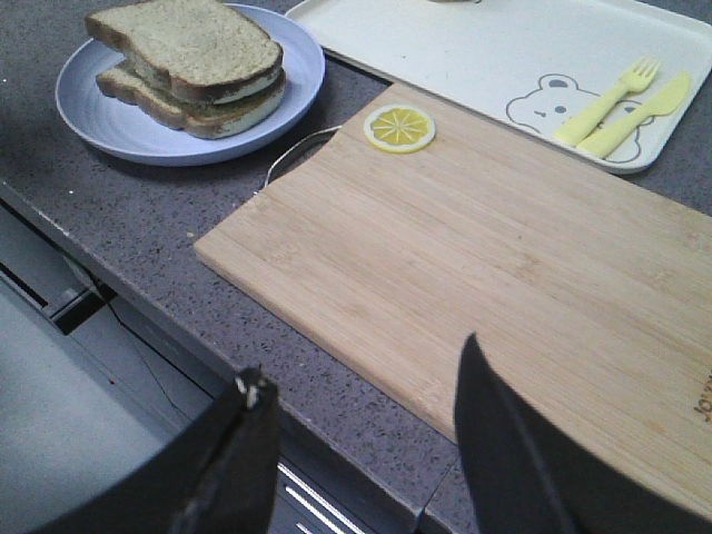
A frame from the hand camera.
[INFO] the light-blue plate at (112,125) lateral position vs fingertips: left 0.21 m
[INFO] fingertip line-up move for the brown-crusted bread slice at (198,50): left 0.13 m and up 0.07 m
[INFO] gripper-frame up/down to the light-blue plate: up 0.01 m
